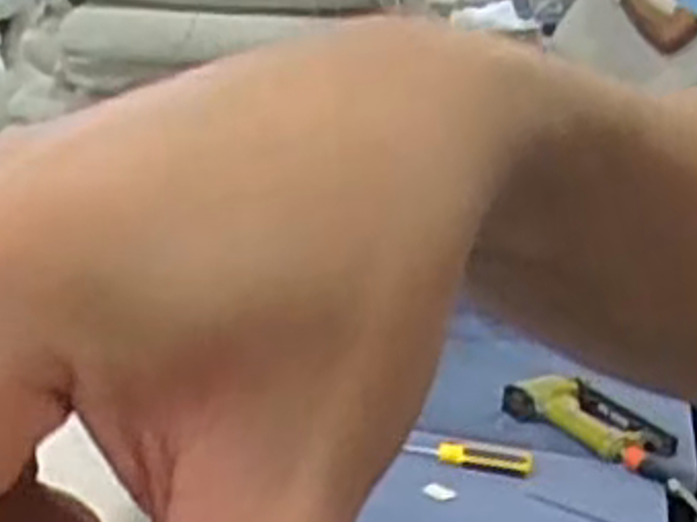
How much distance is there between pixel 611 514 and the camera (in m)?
1.43

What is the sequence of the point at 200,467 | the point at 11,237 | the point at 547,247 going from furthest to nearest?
the point at 547,247 > the point at 200,467 > the point at 11,237

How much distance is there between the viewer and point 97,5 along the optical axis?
1.61 m

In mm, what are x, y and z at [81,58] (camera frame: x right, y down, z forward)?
(-333, -251, 1647)

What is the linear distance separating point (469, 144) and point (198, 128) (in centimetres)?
4.8

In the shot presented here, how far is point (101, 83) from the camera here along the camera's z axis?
1686mm

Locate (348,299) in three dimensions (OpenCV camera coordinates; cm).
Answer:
(0.0, 0.5, 17.9)

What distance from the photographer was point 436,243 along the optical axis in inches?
7.58

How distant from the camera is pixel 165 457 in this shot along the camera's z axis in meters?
0.17

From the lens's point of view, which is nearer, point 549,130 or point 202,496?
point 202,496

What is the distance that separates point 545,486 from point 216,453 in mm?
1268

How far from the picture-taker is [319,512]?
179mm

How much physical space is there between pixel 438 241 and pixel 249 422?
4.1cm

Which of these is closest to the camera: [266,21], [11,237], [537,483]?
[11,237]

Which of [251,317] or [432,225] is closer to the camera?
[251,317]

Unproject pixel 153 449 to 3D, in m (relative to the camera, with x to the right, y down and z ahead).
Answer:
(-0.026, 0.025, 0.172)

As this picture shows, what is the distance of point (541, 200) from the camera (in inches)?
9.27

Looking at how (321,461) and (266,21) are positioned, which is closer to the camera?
(321,461)

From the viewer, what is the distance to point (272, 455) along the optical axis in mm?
175

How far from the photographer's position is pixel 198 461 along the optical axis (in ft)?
0.57

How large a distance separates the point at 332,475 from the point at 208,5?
4.925ft

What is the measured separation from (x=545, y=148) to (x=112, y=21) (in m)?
1.44
